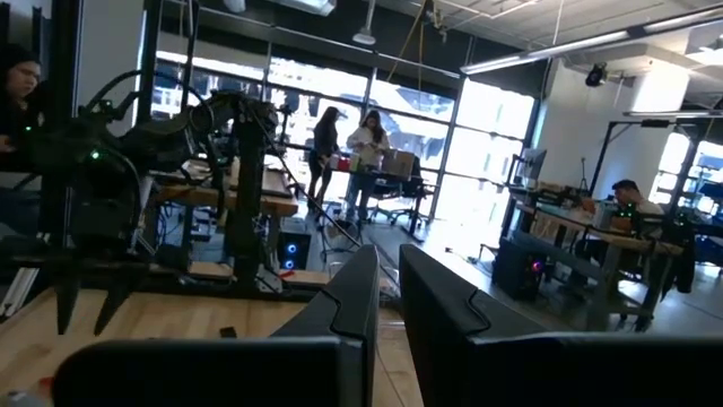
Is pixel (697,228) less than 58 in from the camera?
Nope.
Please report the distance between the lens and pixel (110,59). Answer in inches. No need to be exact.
Around 125 in.
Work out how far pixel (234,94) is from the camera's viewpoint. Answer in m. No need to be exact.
Around 0.64 m.
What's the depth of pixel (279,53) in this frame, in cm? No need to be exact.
Around 436 cm.
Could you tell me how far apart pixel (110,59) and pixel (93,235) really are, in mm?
Around 3597 mm.
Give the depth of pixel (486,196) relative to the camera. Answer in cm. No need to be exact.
Around 515 cm.
